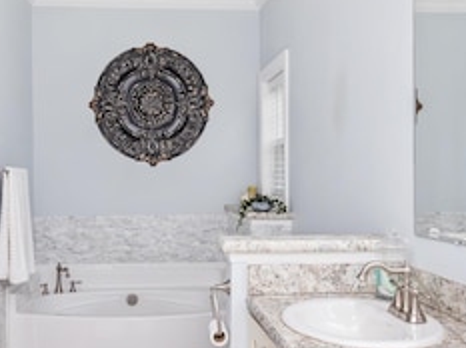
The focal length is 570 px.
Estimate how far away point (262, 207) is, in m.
3.625
